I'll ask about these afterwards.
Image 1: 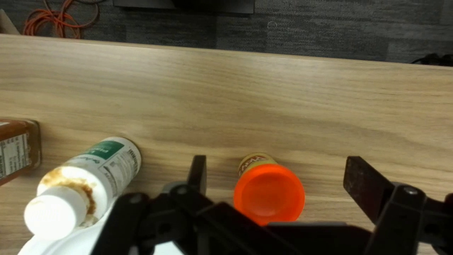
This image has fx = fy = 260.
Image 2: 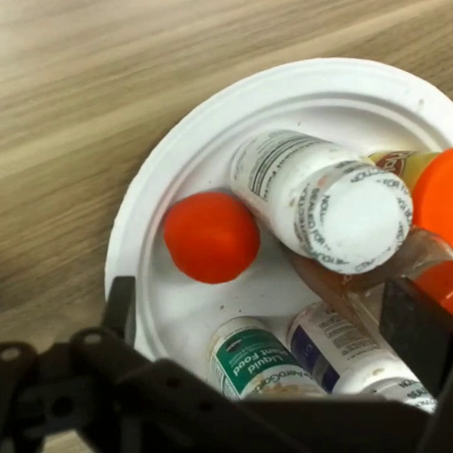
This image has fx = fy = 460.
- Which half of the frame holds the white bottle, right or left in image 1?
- Left.
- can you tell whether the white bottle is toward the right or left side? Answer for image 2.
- Right.
